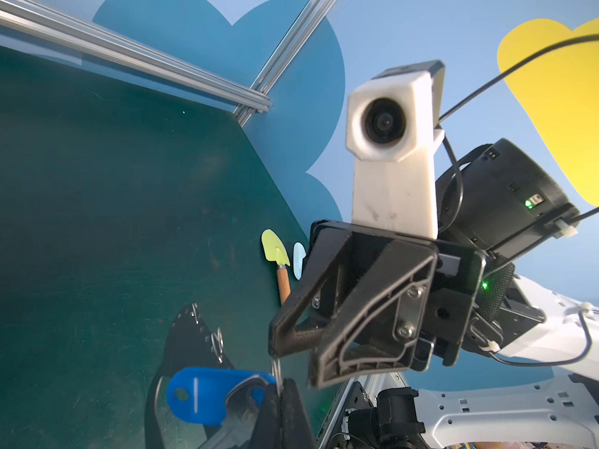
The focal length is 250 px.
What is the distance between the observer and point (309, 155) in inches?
28.21

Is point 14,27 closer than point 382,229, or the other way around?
point 382,229

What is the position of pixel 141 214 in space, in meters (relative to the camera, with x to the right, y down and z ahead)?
(-0.241, -0.013, 0.366)

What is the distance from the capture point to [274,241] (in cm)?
57.2

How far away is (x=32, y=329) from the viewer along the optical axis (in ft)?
0.71

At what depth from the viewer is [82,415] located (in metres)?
0.21

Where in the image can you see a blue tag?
(206, 395)

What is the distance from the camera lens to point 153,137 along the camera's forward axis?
1.521 feet

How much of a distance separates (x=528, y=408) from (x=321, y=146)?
605 millimetres

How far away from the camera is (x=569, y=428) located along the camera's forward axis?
0.30 m

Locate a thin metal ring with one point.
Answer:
(277, 367)

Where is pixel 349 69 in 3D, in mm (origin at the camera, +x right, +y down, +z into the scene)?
(115, -343, 648)

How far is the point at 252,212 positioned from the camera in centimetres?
57.3

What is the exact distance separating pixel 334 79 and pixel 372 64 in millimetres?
89

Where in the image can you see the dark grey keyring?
(190, 342)

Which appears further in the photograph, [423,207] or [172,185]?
[172,185]

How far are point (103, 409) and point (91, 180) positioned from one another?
275 millimetres

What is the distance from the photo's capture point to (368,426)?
41.1 cm

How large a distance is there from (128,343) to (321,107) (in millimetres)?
637

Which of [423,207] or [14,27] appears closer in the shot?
[423,207]

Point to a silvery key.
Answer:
(237, 406)

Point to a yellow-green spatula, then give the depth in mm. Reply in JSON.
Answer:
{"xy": [273, 246], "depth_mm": 553}
